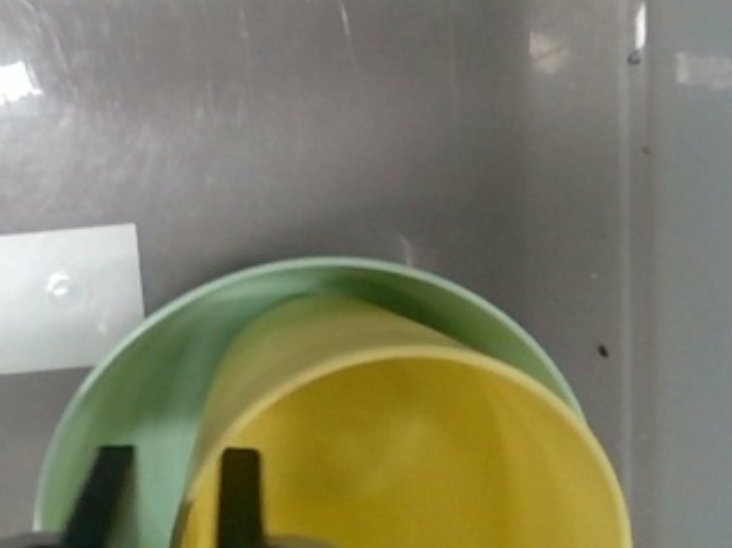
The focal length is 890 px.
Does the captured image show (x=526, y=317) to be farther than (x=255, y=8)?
Yes

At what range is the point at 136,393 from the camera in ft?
0.672

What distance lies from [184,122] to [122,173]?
2.0cm

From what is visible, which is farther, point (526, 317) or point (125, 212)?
point (526, 317)

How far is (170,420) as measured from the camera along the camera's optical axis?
0.211m

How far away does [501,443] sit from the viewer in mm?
207

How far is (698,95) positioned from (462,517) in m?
0.113

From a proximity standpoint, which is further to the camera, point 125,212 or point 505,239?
point 505,239

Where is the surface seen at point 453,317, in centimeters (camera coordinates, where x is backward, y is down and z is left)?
(-20.2, 0.9, -1.8)

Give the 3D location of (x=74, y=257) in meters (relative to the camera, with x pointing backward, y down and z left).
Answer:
(-0.214, -0.004, 0.072)

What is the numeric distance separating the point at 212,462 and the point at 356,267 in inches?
2.84

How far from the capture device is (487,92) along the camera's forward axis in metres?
0.226

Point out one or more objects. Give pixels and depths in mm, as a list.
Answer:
- bowl (134, 397): 204 mm
- cup (432, 491): 221 mm
- white square label (49, 299): 215 mm
- box floor (175, 53): 208 mm

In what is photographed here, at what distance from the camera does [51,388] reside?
22.1 centimetres

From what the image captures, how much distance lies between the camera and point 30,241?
211 mm

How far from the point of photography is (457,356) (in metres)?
0.158

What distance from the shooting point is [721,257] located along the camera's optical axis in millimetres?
222

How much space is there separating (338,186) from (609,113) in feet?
0.233
